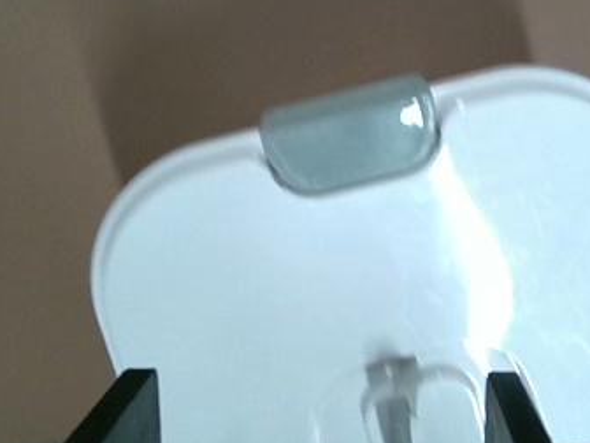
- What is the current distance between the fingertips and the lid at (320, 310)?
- Around 10.6 cm to the lid at (320, 310).
